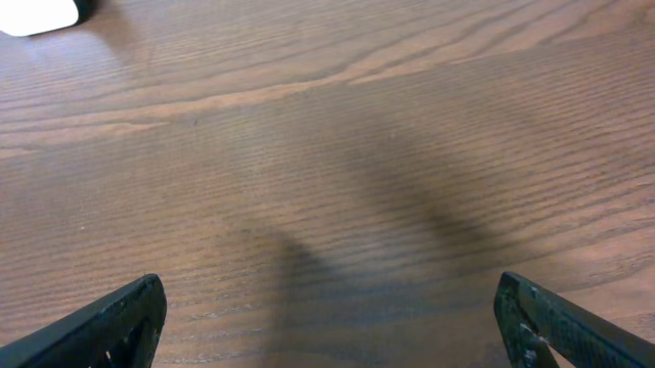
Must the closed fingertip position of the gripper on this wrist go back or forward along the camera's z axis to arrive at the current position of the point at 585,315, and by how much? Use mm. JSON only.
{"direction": "back", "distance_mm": 26}

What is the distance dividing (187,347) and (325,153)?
131 millimetres

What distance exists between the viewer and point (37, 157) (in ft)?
0.817

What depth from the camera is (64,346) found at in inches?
2.40

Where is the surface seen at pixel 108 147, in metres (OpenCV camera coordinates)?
(-0.160, -0.026, 0.245)

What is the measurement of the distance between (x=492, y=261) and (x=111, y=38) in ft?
1.298

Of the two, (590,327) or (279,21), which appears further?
(279,21)

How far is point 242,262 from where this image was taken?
0.180 metres

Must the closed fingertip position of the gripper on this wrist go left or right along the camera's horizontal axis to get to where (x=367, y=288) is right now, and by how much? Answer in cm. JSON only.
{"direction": "right", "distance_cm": 2.2}

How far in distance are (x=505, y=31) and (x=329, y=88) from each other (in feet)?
0.480

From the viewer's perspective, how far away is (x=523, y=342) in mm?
83

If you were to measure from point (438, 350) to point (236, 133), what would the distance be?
0.180 meters

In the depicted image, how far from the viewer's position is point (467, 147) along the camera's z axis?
20.1 cm

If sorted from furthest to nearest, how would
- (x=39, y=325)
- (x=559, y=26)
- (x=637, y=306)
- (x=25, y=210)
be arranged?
(x=559, y=26), (x=25, y=210), (x=39, y=325), (x=637, y=306)

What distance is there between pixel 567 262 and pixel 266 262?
148 mm

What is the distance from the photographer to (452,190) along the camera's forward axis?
18.7 cm

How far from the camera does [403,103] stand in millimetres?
229

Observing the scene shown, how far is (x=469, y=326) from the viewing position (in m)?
0.148

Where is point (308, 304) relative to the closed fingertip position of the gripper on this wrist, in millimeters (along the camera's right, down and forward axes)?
(-8, 25, 68)

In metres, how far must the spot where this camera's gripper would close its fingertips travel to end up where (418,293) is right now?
0.080

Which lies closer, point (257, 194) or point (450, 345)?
point (450, 345)

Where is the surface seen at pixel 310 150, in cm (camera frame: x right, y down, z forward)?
(-0.9, -2.1, 21.6)

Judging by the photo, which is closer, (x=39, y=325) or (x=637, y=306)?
(x=637, y=306)

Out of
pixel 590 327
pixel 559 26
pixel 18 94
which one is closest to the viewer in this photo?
pixel 590 327

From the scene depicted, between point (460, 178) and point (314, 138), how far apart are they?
9.4 centimetres

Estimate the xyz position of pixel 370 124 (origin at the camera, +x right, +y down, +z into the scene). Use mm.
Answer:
(31, -39, 222)

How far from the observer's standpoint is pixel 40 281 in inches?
7.46
